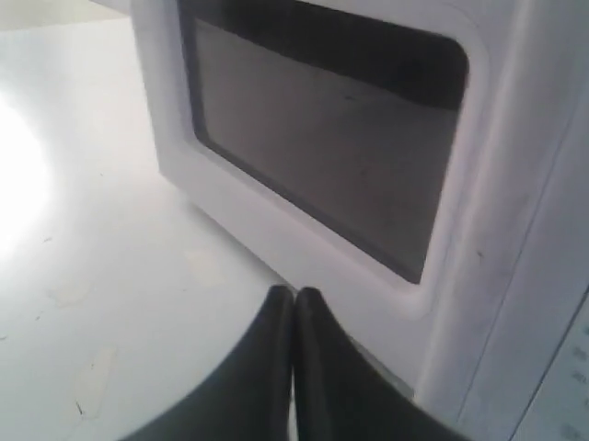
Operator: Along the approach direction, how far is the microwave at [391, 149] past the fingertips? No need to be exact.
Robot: About 4 inches.
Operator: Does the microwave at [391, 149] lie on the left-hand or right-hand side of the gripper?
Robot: Right.
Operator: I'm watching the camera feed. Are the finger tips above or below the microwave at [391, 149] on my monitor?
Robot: Below.
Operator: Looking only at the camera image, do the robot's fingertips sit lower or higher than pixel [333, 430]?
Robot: Higher.
